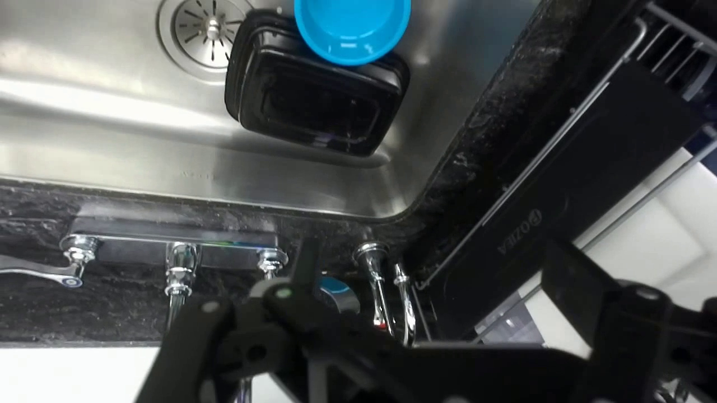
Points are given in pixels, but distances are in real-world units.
The direct distance between point (475, 271) and point (144, 123) works out to 44 centimetres.
The distance from point (474, 198) to point (260, 323) is 39 centimetres.
Comparing how far point (260, 323) and point (471, 176) are from the camera, the farther is point (471, 176).
The camera is separated from point (475, 271) by 45 centimetres.
The depth of point (36, 188) is 42 centimetres.
